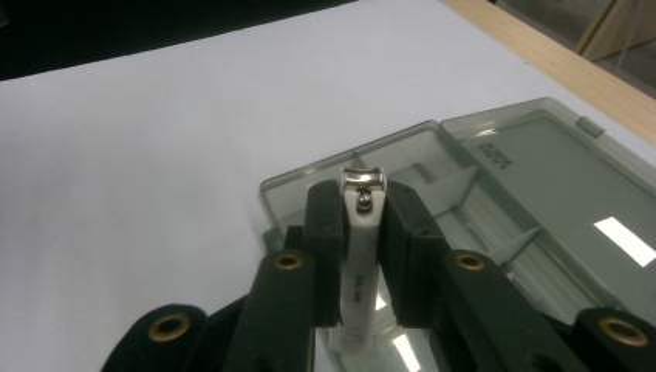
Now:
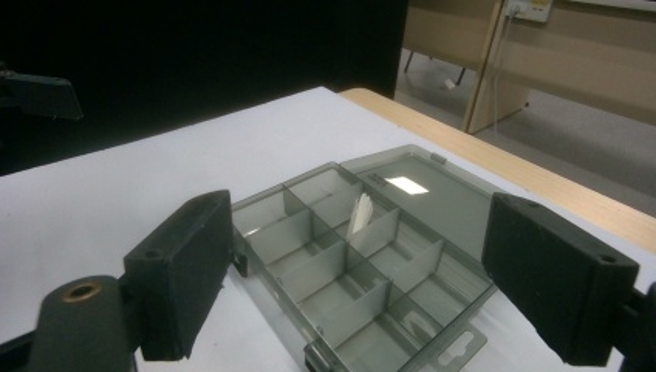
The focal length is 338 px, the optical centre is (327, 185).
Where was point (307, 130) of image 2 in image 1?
[391, 54]
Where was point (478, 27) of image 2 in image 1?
out of view
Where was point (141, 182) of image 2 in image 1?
[168, 107]
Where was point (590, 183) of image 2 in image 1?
out of view
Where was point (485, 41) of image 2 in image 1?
out of view
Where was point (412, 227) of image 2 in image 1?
[553, 258]
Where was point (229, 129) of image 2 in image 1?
[287, 41]
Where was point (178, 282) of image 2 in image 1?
on the gripper
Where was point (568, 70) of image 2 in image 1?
out of view
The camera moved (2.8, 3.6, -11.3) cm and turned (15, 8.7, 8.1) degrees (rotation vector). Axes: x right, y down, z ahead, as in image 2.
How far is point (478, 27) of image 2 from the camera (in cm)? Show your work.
In image 1: out of view, so can't triangulate
Depth ≈ 155.3 cm
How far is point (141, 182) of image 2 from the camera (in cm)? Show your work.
In image 1: (168, 107)
Lens distortion: small
Without the rotation = (168, 107) rotated by (-15, -8.7, -8.1) degrees = (100, 222)
Shift in x = 100 − 141 = -41 px
Pixels from centre = 100 − 327 = -227 px
Depth = (focal length × move right − pixels from centre × move ahead) ÷ shift = (338 × 2.8 − (-227) × (-11.3)) ÷ (-41) = (946.4 − 2565.1) ÷ (-41) = -1618.7 ÷ (-41) = 39.5 cm
